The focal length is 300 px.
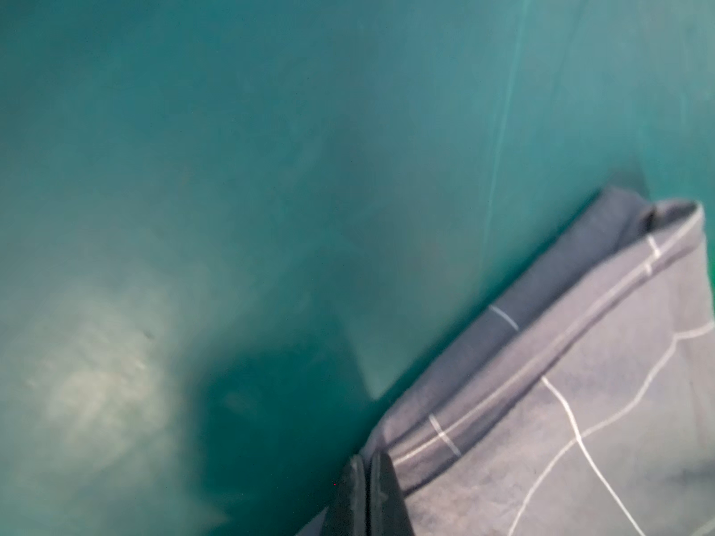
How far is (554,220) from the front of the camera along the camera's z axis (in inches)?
3.83

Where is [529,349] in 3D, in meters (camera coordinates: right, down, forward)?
(0.057, 0.025, 0.096)

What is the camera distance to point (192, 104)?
66mm

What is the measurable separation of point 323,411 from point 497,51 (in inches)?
4.21

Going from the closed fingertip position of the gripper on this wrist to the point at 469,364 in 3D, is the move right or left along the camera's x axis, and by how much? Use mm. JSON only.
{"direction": "right", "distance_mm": 31}

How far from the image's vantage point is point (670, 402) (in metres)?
0.115

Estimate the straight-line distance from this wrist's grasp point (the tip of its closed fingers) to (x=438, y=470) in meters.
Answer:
0.022

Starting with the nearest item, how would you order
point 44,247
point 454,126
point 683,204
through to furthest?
point 44,247 → point 454,126 → point 683,204

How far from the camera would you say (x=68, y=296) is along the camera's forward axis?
0.065 metres

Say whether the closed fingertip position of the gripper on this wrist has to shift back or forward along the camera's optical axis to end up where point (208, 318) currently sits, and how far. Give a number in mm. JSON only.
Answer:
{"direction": "back", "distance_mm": 21}

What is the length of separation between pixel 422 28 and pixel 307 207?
0.169 feet

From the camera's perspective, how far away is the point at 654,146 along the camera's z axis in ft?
0.346

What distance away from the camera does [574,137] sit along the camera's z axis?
0.095 metres

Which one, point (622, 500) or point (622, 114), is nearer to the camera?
point (622, 114)

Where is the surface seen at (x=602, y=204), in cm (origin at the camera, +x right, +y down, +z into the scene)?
(8.6, -2.1, 10.0)

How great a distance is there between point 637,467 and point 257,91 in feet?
0.629

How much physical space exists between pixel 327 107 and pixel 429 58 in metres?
0.030

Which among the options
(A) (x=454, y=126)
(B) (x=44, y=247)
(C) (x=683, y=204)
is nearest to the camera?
(B) (x=44, y=247)

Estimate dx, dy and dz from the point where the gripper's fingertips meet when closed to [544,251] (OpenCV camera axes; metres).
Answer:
(0.058, -0.058, 0.004)

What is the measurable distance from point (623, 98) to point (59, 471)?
187mm

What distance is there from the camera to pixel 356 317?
0.084 metres

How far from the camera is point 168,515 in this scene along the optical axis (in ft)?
0.257

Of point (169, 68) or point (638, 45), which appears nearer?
point (169, 68)

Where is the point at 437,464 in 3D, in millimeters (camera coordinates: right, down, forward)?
(26, 59, 94)

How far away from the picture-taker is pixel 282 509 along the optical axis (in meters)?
0.087

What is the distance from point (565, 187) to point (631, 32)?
0.052 meters
